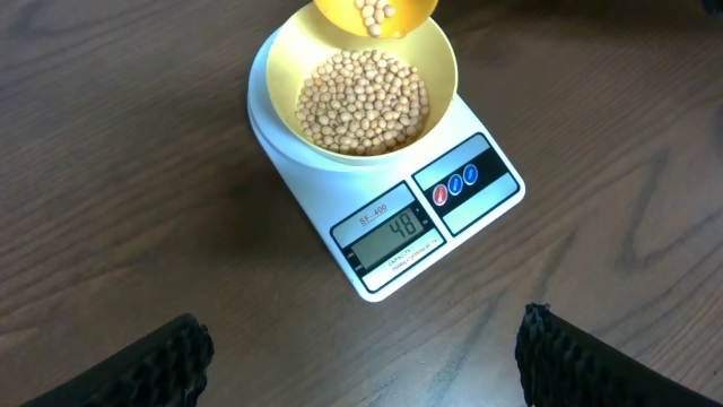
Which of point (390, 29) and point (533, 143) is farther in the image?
point (533, 143)

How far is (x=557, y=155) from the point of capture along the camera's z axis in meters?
0.31

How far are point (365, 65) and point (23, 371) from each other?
0.32m

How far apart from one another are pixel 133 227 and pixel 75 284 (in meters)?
0.06

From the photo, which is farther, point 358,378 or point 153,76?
point 153,76

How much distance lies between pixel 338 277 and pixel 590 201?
0.698 feet

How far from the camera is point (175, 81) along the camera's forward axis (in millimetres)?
318

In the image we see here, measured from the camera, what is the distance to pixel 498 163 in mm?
284

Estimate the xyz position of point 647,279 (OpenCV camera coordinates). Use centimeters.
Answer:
(22.0, 5.8, 28.1)

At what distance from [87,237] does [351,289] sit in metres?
0.21

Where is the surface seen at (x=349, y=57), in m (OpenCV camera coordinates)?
(-0.011, -0.111, 0.277)

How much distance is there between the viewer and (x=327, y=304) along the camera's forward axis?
0.27 m

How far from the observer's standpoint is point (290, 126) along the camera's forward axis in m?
0.22

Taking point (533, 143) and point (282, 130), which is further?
point (533, 143)

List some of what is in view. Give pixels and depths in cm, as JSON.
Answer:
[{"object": "display", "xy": [388, 230], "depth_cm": 26.7}]

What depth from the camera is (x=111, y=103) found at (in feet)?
1.02

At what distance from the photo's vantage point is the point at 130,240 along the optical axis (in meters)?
0.28

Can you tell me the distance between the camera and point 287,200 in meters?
0.29
